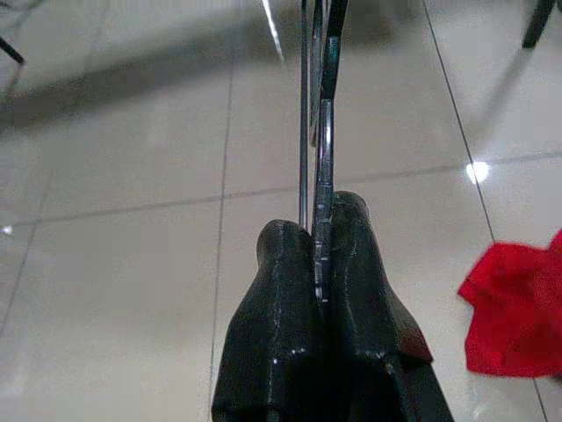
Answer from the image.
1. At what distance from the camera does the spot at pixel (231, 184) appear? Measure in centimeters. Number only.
85.7
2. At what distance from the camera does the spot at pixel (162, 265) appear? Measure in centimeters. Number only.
81.2
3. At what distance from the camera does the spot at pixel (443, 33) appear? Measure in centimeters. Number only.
89.0
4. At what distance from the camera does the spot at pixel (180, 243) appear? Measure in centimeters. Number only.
82.4
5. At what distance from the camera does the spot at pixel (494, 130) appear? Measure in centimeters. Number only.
77.2
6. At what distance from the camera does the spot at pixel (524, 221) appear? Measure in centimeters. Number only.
68.1
